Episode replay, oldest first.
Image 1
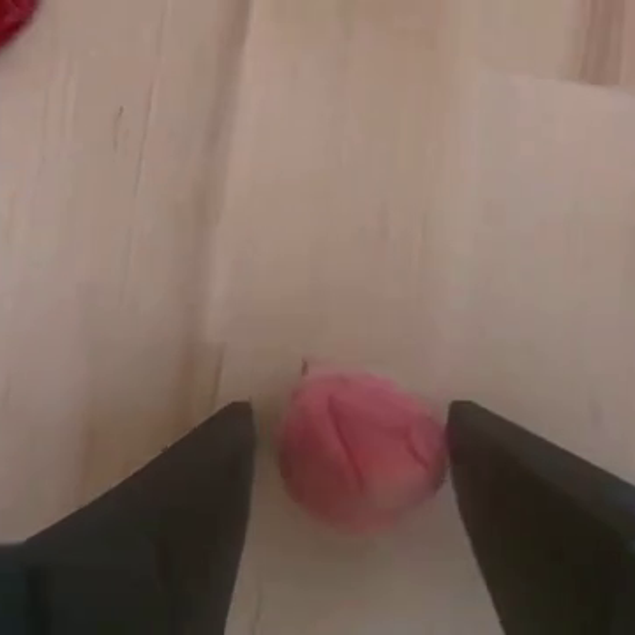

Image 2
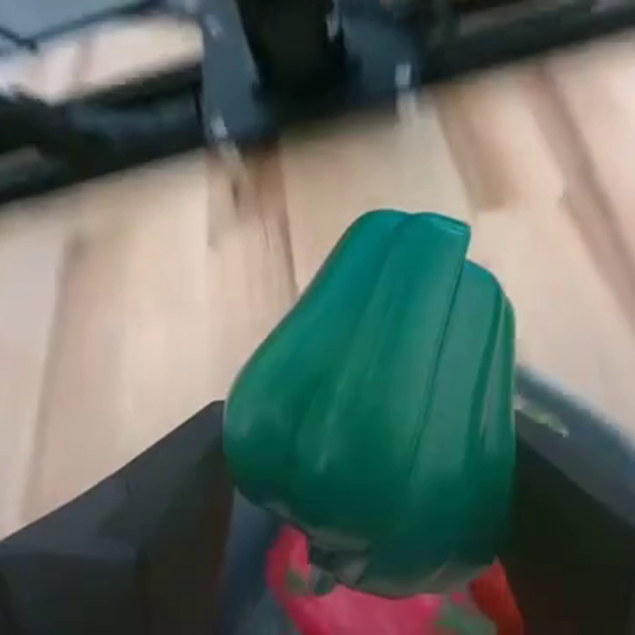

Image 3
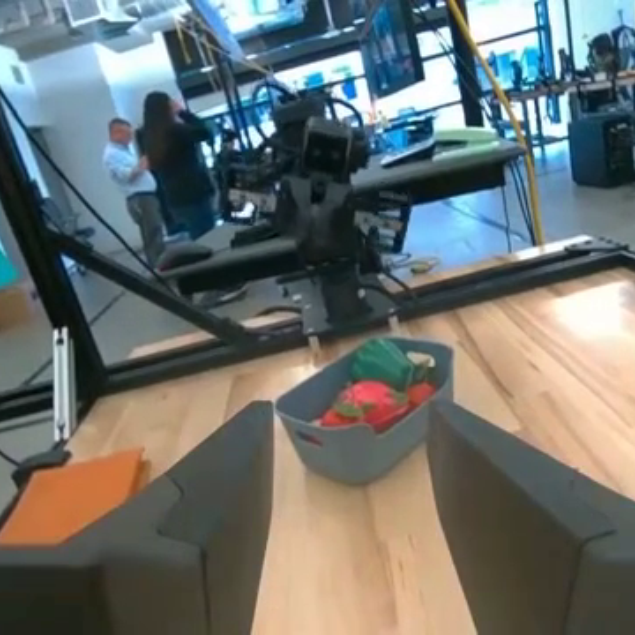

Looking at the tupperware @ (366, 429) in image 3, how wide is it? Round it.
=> 6 in or so.
